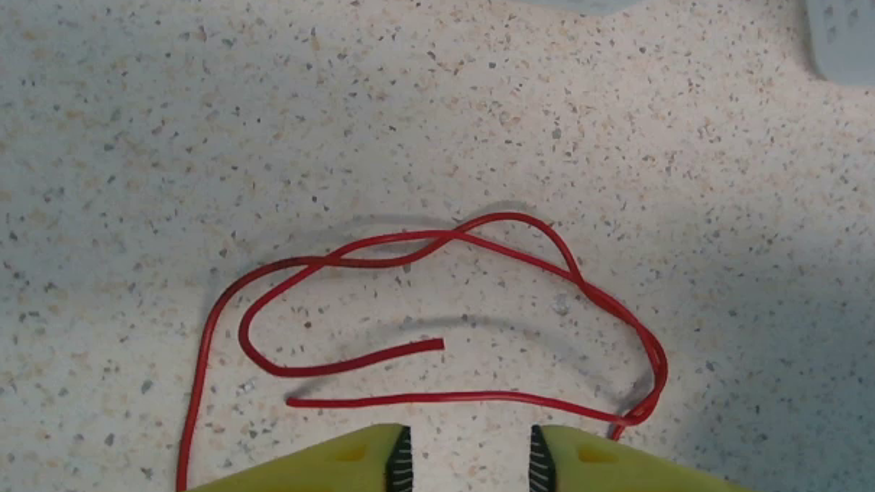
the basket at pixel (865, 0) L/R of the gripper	right
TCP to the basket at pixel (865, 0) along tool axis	194 millimetres
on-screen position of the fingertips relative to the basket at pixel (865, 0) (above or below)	below
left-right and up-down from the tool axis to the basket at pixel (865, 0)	right 166 millimetres / up 58 millimetres
